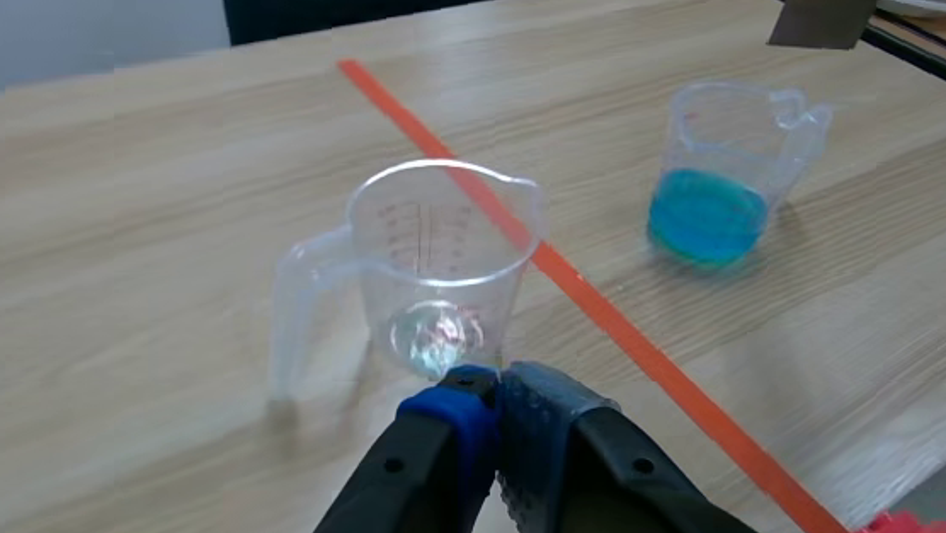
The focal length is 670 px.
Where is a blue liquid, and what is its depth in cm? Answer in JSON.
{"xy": [706, 217], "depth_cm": 42.4}
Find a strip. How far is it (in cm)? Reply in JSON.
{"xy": [710, 418], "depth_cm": 36.6}
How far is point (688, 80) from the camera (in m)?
0.62
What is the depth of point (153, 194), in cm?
45.3
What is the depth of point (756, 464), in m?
0.35
